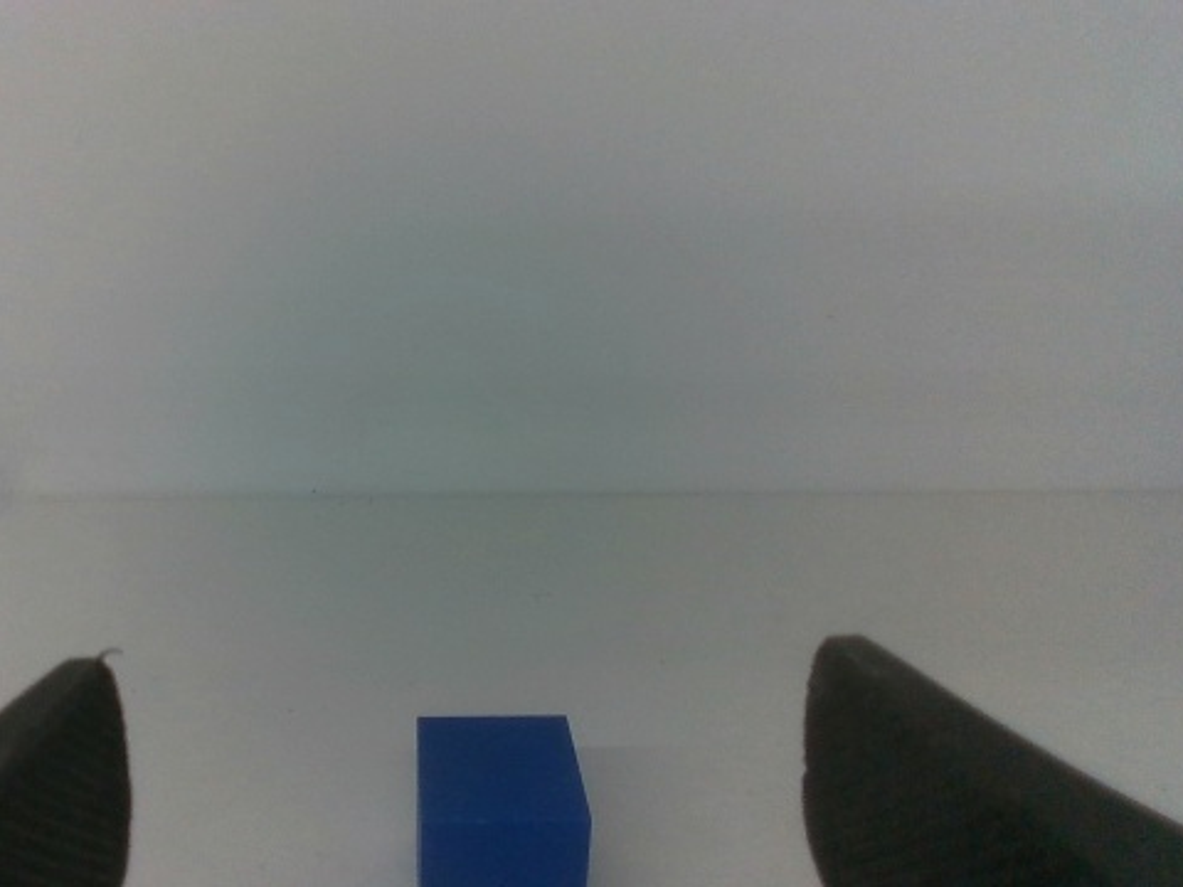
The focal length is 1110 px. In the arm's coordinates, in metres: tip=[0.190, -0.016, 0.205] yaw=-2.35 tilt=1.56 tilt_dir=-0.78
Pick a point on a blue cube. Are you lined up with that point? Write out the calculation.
Blue cube: at (501, 797)
Going straight down, the gripper lands: below the image
Offset right in the image ≈ 0.022 m
Offset up in the image ≈ 0.170 m
Image right, in the arm's axes = (cos(yaw), sin(yaw)) = (cos(-2.35), sin(-2.35)) = (-0.703, -0.711)
Image up, in the arm's axes = (-sin(yaw), cos(yaw)) = (0.711, -0.703)
Move = offset right × image right + offset up × image up = 0.022 × (-0.703, -0.711) + 0.170 × (0.711, -0.703) = (0.105, -0.135) m
New position = tip + move = (0.190, -0.016) + (0.105, -0.135) = (0.295, -0.151) m
Distance to move = √(0.105² + (-0.135)²) = 0.171 m
Lined up (within 0.02 m)? 0.171 ≥ 0.02, so no
